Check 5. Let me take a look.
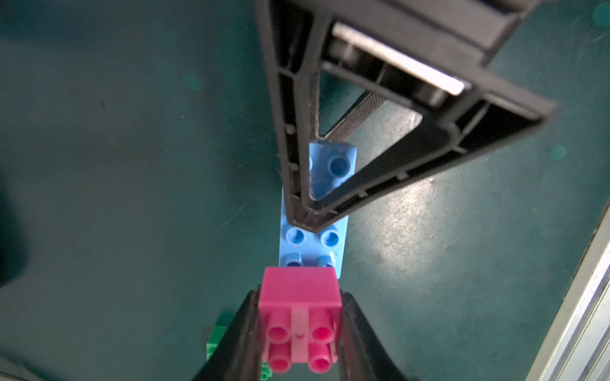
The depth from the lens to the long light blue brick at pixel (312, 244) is 11 cm.
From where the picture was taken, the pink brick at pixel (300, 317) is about 8 cm away.
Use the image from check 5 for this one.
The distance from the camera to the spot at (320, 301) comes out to 8 cm.
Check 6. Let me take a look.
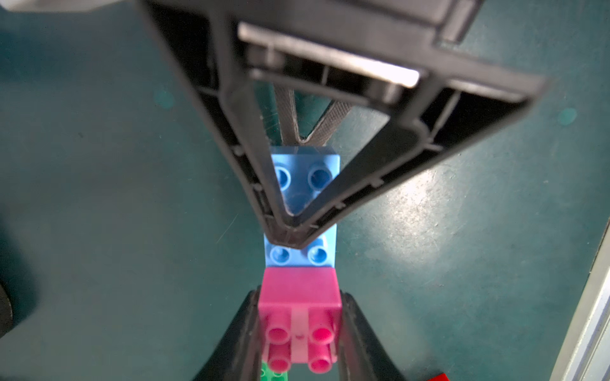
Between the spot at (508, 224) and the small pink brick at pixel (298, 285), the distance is 19 cm.
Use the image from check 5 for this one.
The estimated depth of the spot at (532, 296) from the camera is 20 cm.
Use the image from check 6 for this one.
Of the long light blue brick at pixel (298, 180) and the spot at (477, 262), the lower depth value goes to the long light blue brick at pixel (298, 180).
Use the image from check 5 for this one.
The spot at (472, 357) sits 22 cm from the camera.
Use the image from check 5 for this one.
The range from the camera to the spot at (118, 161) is 17 cm.
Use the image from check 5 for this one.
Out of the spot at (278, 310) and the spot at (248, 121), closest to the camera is the spot at (278, 310).
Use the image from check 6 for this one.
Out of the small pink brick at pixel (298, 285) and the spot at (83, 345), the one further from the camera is the spot at (83, 345).
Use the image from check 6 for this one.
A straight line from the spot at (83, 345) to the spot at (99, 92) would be 24 cm long.
